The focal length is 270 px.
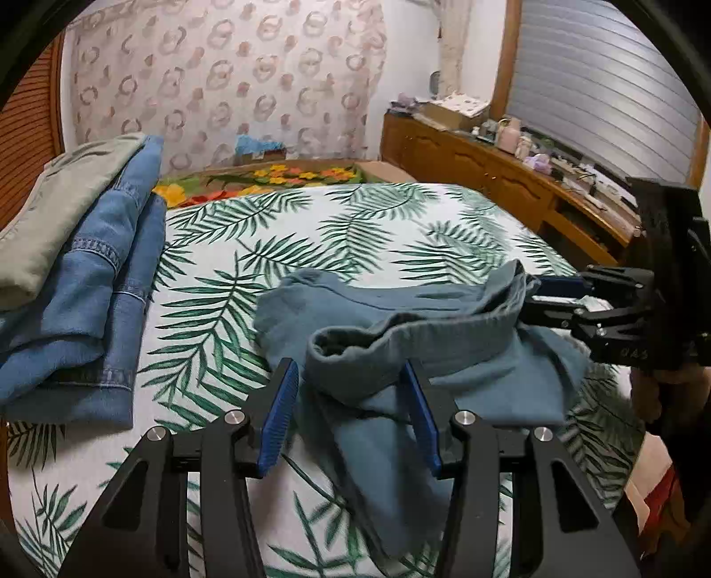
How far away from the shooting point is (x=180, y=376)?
141 millimetres

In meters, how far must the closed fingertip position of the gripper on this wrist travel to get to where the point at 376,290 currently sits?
0.092

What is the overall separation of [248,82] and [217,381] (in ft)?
6.331

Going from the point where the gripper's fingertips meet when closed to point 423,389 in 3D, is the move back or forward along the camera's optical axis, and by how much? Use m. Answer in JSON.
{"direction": "back", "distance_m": 0.037}

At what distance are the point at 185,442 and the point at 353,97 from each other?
7.099 feet

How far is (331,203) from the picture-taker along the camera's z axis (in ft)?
1.037

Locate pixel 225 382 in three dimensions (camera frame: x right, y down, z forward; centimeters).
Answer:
(-7.2, 4.8, 14.4)

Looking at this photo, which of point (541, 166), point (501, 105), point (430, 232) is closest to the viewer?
point (430, 232)

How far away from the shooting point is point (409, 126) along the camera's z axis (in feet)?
5.424

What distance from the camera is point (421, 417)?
0.281ft

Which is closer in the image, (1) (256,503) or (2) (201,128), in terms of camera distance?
(1) (256,503)

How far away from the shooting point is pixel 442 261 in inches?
10.09

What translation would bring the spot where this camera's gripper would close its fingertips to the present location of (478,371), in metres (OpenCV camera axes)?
(0.070, 0.004, 0.003)

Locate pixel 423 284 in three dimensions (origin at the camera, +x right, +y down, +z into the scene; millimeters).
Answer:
(63, -12, 226)

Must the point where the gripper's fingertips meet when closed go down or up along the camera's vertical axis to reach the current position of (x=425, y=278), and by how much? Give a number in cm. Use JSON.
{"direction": "up", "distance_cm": 5.2}

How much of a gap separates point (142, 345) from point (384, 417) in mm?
164

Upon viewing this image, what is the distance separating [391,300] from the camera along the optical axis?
20.0cm

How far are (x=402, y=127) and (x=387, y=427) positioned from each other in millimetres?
2113

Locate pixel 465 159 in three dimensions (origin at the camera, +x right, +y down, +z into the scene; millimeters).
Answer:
(679, -810, 1347)

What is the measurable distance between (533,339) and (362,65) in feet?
7.008

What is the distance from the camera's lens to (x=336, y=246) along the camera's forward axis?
253 mm

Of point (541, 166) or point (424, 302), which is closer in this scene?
point (424, 302)

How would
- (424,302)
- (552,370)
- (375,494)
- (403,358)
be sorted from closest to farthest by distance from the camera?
(375,494) < (403,358) < (552,370) < (424,302)

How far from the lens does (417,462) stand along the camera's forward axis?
10.1cm

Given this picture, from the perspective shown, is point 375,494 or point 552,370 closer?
point 375,494

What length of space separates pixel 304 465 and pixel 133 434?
0.335 ft

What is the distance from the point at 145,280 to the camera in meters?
0.169
